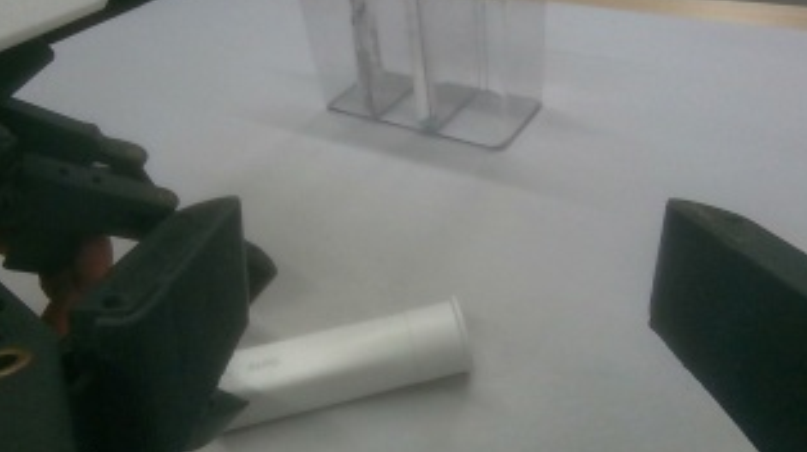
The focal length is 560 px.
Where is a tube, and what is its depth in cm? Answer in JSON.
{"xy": [355, 358], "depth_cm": 18.1}
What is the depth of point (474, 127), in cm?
29.9
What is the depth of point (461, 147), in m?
0.308
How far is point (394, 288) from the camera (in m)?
0.233
